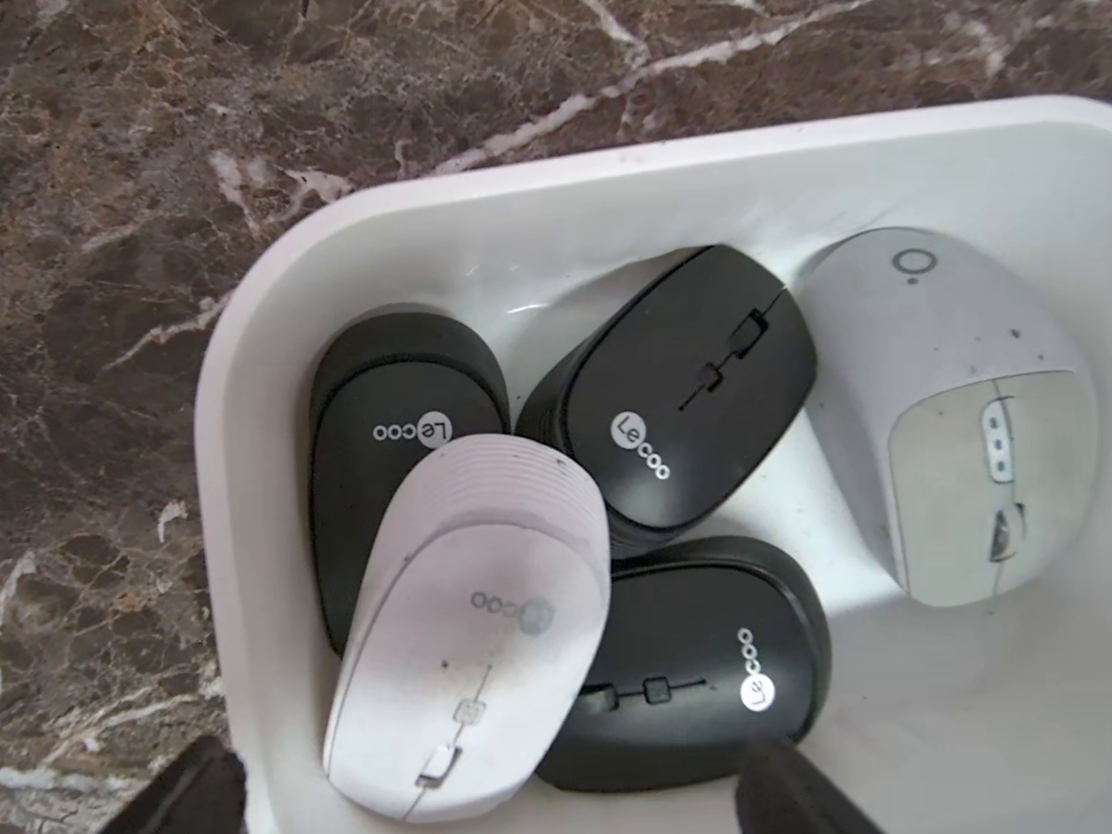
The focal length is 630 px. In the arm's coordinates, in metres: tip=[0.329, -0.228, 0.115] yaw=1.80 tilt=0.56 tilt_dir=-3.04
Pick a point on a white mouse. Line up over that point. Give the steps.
White mouse: pixel (483, 601)
Spot straight below the gripper: (475, 675)
Gap right in the image: about 0.002 m
Gap up in the image: about 0.016 m
Image right, in the arm's axes = (cos(yaw), sin(yaw)) = (cos(1.80), sin(1.80)) = (-0.227, 0.974)
Image up, in the arm's axes = (-sin(yaw), cos(yaw)) = (-0.974, -0.227)
Move = gap right * image right + gap up * image up = 0.002 * (-0.227, 0.974) + 0.016 * (-0.974, -0.227) = (-0.016, -0.002) m
Goal = tip + move = (0.329, -0.228) + (-0.016, -0.002) = (0.313, -0.230) m
Length of the move = sqrt((-0.016)^2 + (-0.002)^2) = 0.016 m
Lined up before moving (within 0.02 m)? 0.016 < 0.02, so yes
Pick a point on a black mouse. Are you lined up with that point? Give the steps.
Black mouse: pixel (668, 404)
Spot straight below the gripper: (475, 675)
Gap right in the image: about 0.053 m
Gap up in the image: about 0.060 m
Image right, in the arm's axes = (cos(yaw), sin(yaw)) = (cos(1.80), sin(1.80)) = (-0.227, 0.974)
Image up, in the arm's axes = (-sin(yaw), cos(yaw)) = (-0.974, -0.227)
Move = gap right * image right + gap up * image up = 0.053 * (-0.227, 0.974) + 0.060 * (-0.974, -0.227) = (-0.070, 0.038) m
Goal = tip + move = (0.329, -0.228) + (-0.070, 0.038) = (0.259, -0.190) m
Length of the move = sqrt((-0.070)^2 + 0.038^2) = 0.080 m
Lined up (within 0.02 m)? 0.080 >= 0.02, so no
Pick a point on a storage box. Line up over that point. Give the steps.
Storage box: pixel (1064, 729)
Spot straight below the gripper: (475, 675)
Gap right in the image: about 0.165 m
Gap up in the image: about -0.025 m
Image right, in the arm's axes = (cos(yaw), sin(yaw)) = (cos(1.80), sin(1.80)) = (-0.227, 0.974)
Image up, in the arm's axes = (-sin(yaw), cos(yaw)) = (-0.974, -0.227)
Move = gap right * image right + gap up * image up = 0.165 * (-0.227, 0.974) + (-0.025) * (-0.974, -0.227) = (-0.013, 0.166) m
Goal = tip + move = (0.329, -0.228) + (-0.013, 0.166) = (0.316, -0.062) m
Length of the move = sqrt((-0.013)^2 + 0.166^2) = 0.167 m
Lined up before moving (within 0.02 m)? 0.167 >= 0.02, so no
